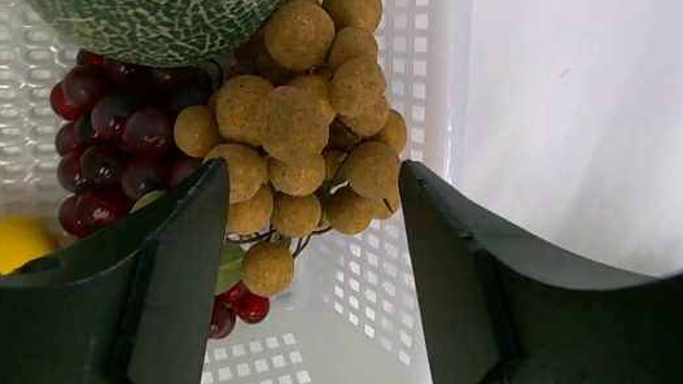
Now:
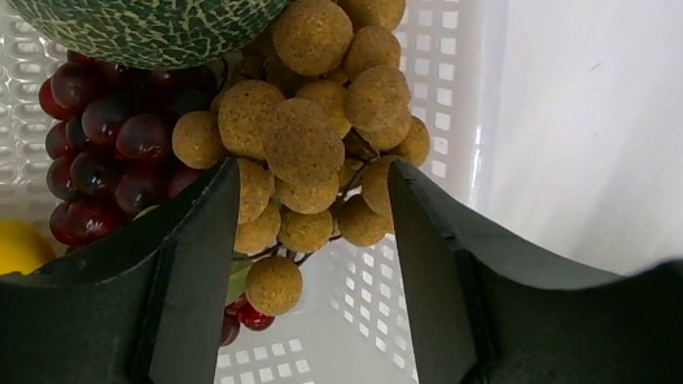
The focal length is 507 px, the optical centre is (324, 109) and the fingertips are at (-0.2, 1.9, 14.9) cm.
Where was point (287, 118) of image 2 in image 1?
[278, 101]
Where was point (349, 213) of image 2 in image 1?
[336, 202]
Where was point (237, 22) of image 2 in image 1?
[233, 20]
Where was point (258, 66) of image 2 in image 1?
[251, 65]
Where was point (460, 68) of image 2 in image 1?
[432, 64]
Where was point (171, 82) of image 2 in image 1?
[172, 82]
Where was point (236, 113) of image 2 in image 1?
[232, 102]
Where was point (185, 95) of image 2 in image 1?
[185, 94]
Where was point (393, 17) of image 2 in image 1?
[371, 21]
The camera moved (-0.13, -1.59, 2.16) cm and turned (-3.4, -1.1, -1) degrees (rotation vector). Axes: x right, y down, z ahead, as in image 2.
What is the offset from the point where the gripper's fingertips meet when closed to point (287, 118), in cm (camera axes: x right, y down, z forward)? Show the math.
In image 1: (278, 101)
Lens distortion: small
With the camera's turn undone = (278, 101) rotated by (3.4, 1.1, 1) degrees = (288, 70)
Shift in y = 70 - 118 = -48 px
Pixels from centre = 70 - 109 = -39 px
Depth = (focal length × move down - pixels from centre × move ahead) / shift = (507 × (-1.59) - (-39) × 2.16) / (-48) = (-806.13 - (-84.24)) / (-48) = -721.89 / (-48) = 15.0 cm
Right of the camera = (x - centre x) × depth / focal length = (287 - 324) × 15.0 / 507 = -1.1 cm
Down from the camera = (y - centre y) × depth / focal length = (118 - 109) × 15.0 / 507 = 0.3 cm
Offset = (right, down, depth) - fingertips = (-1.1, 0.3, 15.0) - (-0.2, 1.9, 14.9) = (-0.9, -1.6, 0.1) cm
Between the fingers? maybe
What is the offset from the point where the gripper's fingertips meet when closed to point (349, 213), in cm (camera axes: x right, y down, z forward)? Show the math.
In image 1: (336, 202)
Lens distortion: small
With the camera's turn undone = (336, 202) rotated by (3.4, 1.1, 1) degrees = (344, 172)
Shift in y = 172 - 213 = -41 px
Pixels from centre = 172 - 109 = 63 px
Depth = (focal length × move down - pixels from centre × move ahead) / shift = (507 × (-1.59) - 63 × 2.16) / (-41) = (-806.13 - 136.08) / (-41) = -942.21 / (-41) = 23.0 cm
Right of the camera = (x - centre x) × depth / focal length = (349 - 324) × 23.0 / 507 = 1.1 cm
Down from the camera = (y - centre y) × depth / focal length = (213 - 109) × 23.0 / 507 = 4.7 cm
Offset = (right, down, depth) - fingertips = (1.1, 4.7, 23.0) - (-0.2, 1.9, 14.9) = (1.3, 2.8, 8.1) cm
Between the fingers? no
